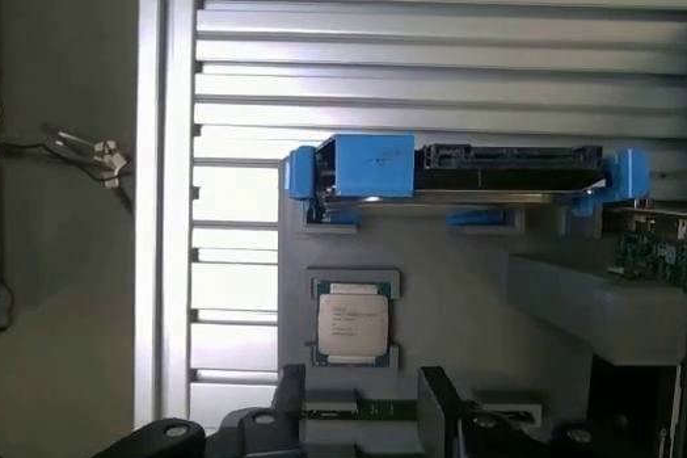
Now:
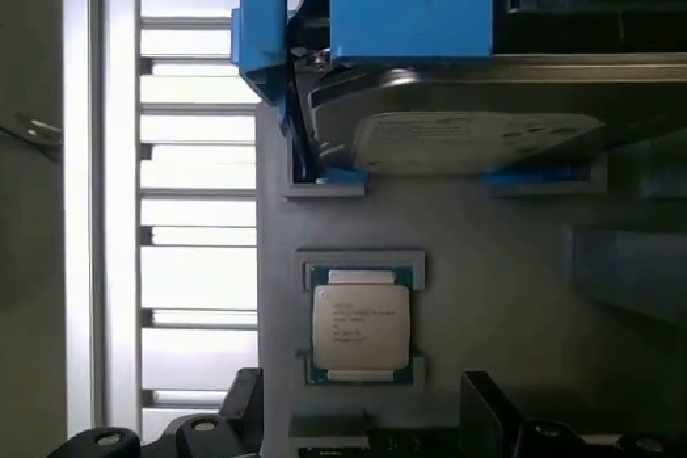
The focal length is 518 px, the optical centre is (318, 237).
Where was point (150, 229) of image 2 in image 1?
[197, 249]
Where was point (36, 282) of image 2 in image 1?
[57, 280]
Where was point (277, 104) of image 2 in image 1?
[304, 201]
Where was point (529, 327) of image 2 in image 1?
[475, 327]
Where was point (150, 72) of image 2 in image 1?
[200, 134]
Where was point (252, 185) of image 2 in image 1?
[275, 219]
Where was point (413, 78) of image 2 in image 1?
[377, 198]
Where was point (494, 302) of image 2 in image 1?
[451, 309]
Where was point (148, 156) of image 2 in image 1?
[197, 196]
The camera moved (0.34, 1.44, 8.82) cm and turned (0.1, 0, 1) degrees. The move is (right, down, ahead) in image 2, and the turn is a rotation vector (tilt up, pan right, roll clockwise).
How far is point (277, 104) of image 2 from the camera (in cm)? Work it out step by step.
Match in image 1: (304, 201)
Lens distortion: small
With the camera's turn undone = (304, 201) rotated by (-0.1, 0, -1) degrees = (303, 202)
Disparity in y = 202 − 104 = 98 px
Pixels from centre = 202 − 237 = -35 px
Depth = (focal length × move down − pixels from centre × move ahead) ÷ disparity = (518 × 1.44 − (-35) × 8.82) ÷ 98 = (745.92 − (-308.7)) ÷ 98 = 1054.62 ÷ 98 = 10.8 cm
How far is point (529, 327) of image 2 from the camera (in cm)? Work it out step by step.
Match in image 1: (475, 327)
Lens distortion: small
With the camera's turn undone = (475, 327) rotated by (-0.1, 0, -1) degrees = (477, 325)
Disparity in x = 477 − 529 = -52 px
Pixels from centre = 477 − 318 = 159 px
Depth = (focal length × move right − pixels from centre × move ahead) ÷ disparity = (518 × 0.34 − 159 × 8.82) ÷ (-52) = (176.12 − 1402.38) ÷ (-52) = -1226.26 ÷ (-52) = 23.6 cm
